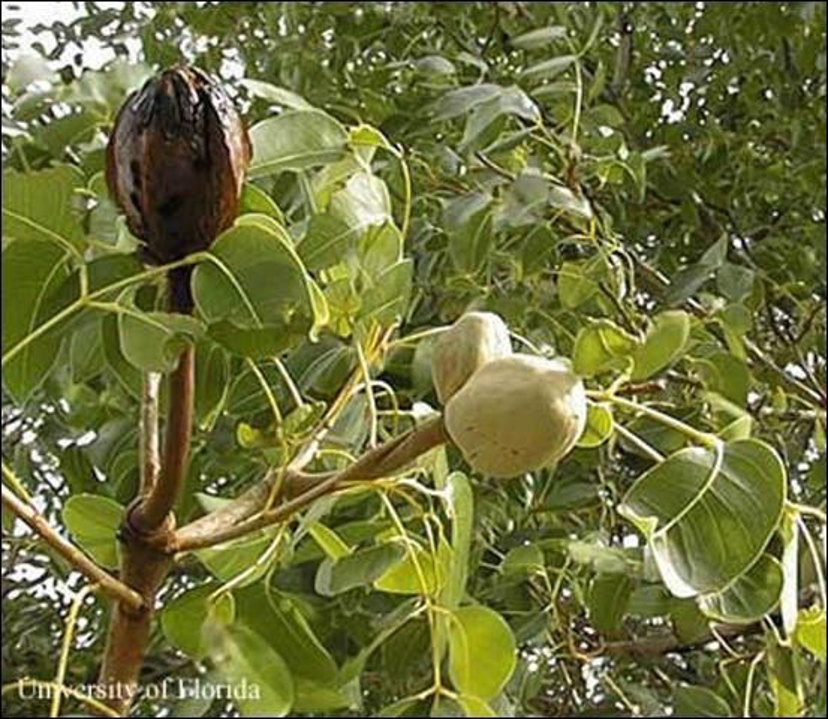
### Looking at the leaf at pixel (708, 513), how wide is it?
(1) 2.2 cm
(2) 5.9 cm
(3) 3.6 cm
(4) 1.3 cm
(2)

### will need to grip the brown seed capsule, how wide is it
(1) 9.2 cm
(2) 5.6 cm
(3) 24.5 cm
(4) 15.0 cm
(2)

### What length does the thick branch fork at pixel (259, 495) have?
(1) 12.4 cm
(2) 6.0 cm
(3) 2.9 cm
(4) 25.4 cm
(1)

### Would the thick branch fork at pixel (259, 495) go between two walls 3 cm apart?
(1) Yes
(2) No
(1)

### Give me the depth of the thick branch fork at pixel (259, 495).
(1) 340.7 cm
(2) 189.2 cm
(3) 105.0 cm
(3)

